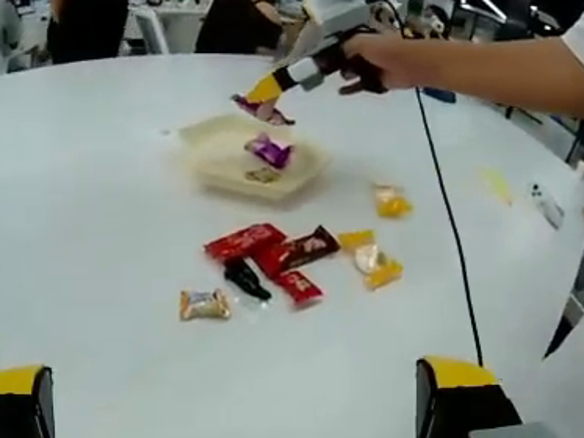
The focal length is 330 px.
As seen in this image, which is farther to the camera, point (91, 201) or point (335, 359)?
point (91, 201)

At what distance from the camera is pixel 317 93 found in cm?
84.8

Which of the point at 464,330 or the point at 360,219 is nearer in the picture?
the point at 464,330

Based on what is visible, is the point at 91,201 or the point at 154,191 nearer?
the point at 91,201

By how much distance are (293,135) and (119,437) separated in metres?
0.481

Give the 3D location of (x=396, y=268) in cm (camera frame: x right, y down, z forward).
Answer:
(12.0, 5.5, 36.1)

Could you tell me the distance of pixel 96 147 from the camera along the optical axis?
16.83 inches

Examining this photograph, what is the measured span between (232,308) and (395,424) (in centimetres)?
17.8

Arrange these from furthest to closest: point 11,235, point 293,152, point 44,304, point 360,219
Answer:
point 293,152, point 360,219, point 11,235, point 44,304

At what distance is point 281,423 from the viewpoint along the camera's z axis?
0.700 feet

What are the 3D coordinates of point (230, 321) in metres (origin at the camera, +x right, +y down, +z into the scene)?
(-0.050, 0.088, 0.273)

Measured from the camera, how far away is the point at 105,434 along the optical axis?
6.59 inches

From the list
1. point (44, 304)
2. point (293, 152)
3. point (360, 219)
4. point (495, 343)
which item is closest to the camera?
point (44, 304)

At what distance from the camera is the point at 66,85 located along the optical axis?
2.016 ft

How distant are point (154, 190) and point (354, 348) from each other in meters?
0.292

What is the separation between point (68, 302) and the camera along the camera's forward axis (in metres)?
0.236

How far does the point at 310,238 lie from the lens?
36.2cm

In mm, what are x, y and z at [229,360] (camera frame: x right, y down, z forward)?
(-46, 113, 244)

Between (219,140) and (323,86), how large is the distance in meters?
0.535

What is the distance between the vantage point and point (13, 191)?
314 mm

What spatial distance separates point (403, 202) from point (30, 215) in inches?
19.12

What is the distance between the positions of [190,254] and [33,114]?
48.3 cm

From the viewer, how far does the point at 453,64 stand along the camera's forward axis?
312 millimetres
